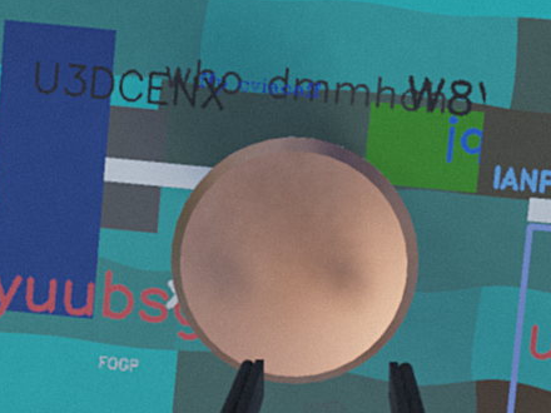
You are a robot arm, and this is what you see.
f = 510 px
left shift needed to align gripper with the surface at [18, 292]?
yes
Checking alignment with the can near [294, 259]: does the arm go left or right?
left
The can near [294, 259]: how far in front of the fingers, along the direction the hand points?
around 1.1 inches
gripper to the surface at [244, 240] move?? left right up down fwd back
1.0 inches to the left, 1.0 inches up, 1.1 inches forward
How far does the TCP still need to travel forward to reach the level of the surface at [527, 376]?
around 5.4 inches
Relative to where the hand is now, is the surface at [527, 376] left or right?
right
